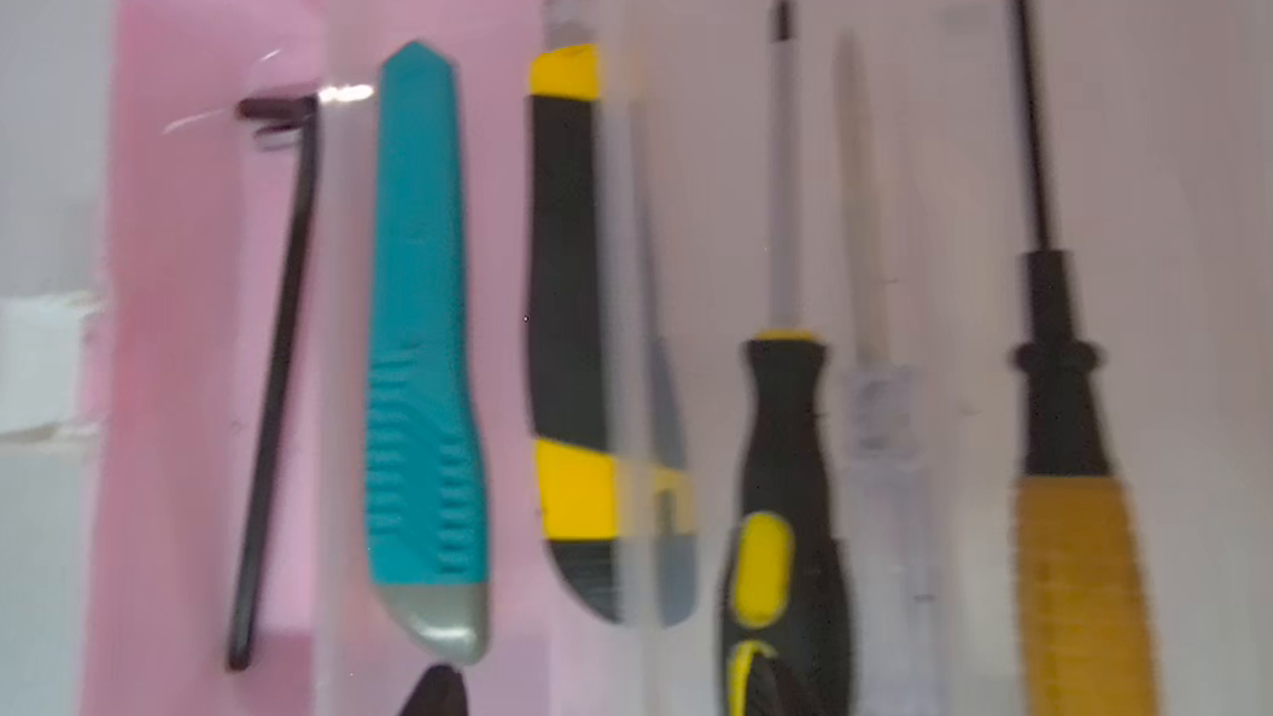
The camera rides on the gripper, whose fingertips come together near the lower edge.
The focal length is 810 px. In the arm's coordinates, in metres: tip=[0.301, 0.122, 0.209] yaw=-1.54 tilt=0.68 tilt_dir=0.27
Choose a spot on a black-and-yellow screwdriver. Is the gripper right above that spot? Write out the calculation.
Black-and-yellow screwdriver: at (778, 595)
Where the gripper would land: (658, 567)
Error right in the image ≈ 0.025 m
Error up in the image ≈ -0.001 m
Image right, in the arm's axes = (cos(yaw), sin(yaw)) = (cos(-1.54), sin(-1.54)) = (0.031, -1.000)
Image up, in the arm's axes = (-sin(yaw), cos(yaw)) = (1.000, 0.031)
Move = error right * image right + error up * image up = 0.025 * (0.031, -1.000) + (-0.001) * (1.000, 0.031) = (0.000, -0.025) m
Goal = tip + move = (0.301, 0.122) + (0.000, -0.025) = (0.301, 0.097) m
Length of the move = sqrt(0.000^2 + (-0.025)^2) = 0.025 m
Lined up (within 0.02 m)? 0.025 >= 0.02, so no
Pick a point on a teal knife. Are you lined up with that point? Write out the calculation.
Teal knife: at (425, 465)
Where the gripper would land: (658, 567)
Error right in the image ≈ -0.063 m
Error up in the image ≈ 0.019 m
Image right, in the arm's axes = (cos(yaw), sin(yaw)) = (cos(-1.54), sin(-1.54)) = (0.031, -1.000)
Image up, in the arm's axes = (-sin(yaw), cos(yaw)) = (1.000, 0.031)
Move = error right * image right + error up * image up = -0.063 * (0.031, -1.000) + 0.019 * (1.000, 0.031) = (0.017, 0.064) m
Goal = tip + move = (0.301, 0.122) + (0.017, 0.064) = (0.318, 0.186) m
Length of the move = sqrt(0.017^2 + 0.064^2) = 0.066 m
Lined up (within 0.02 m)? 0.066 >= 0.02, so no
